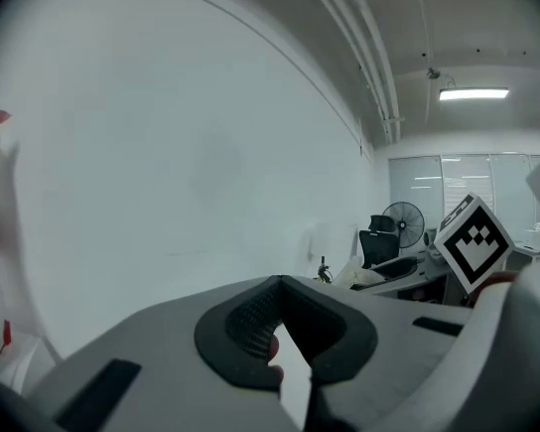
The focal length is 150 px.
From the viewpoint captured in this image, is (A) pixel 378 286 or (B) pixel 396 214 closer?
(A) pixel 378 286

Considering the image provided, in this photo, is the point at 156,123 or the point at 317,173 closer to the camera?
the point at 156,123

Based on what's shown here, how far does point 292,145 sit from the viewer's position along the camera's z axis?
2.368 feet

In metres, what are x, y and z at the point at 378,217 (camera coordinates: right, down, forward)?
(1.203, 0.039, 1.431)

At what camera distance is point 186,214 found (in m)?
0.41

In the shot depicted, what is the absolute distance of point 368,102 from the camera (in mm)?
1992

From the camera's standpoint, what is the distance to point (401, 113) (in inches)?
81.95

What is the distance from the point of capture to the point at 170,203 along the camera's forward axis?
15.04 inches

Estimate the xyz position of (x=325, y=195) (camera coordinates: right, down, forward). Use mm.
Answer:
(381, -142, 986)

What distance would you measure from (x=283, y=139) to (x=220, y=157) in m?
0.35

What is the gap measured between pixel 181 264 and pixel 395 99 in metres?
2.67

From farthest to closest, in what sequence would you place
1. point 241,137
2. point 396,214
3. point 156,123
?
point 396,214, point 241,137, point 156,123

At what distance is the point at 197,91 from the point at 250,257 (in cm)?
63.2

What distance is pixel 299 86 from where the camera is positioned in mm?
744

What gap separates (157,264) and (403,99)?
13.324ft

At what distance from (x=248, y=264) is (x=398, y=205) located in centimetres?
267.4

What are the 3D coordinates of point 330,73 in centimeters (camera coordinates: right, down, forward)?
(63.9, -154.8, 115.2)

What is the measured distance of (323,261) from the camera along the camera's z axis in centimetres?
83.3

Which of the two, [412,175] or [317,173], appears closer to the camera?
[317,173]

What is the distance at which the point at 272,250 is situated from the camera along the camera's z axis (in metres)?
0.67

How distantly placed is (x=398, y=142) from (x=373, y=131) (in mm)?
604

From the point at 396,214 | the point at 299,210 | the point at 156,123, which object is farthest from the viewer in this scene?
the point at 396,214

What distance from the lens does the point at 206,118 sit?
421 millimetres
